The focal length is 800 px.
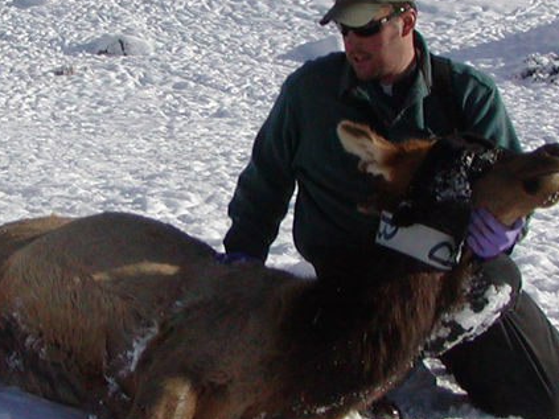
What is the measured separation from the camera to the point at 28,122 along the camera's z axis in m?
13.0

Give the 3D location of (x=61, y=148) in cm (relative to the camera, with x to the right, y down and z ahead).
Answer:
(-300, -84, 1085)

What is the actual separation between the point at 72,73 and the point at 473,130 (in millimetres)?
14782

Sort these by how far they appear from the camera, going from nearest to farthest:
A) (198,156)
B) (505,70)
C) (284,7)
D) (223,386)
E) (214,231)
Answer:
(223,386)
(214,231)
(198,156)
(505,70)
(284,7)

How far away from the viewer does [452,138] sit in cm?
321

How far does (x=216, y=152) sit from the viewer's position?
10783 millimetres

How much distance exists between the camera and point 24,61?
61.9 ft

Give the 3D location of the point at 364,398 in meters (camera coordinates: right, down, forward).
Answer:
(0.35, 0.78, 3.33)

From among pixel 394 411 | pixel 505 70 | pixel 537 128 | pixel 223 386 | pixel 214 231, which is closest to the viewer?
pixel 223 386

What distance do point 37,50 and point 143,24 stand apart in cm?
443

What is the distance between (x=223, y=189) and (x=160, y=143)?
3.30 meters

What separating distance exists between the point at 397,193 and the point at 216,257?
112 cm

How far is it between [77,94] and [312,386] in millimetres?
13272

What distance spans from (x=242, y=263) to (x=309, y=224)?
26.0 inches

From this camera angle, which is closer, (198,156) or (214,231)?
(214,231)

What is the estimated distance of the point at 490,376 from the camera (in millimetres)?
3859

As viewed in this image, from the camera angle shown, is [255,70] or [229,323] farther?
[255,70]

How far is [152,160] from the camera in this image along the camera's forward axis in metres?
10.2

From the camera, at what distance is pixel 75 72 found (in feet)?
57.8

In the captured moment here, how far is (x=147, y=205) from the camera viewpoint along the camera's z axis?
7640mm

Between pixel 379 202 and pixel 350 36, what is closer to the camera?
pixel 379 202

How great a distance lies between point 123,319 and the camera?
3537mm

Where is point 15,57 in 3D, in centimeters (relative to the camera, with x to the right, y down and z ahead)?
(-650, -374, 1929)
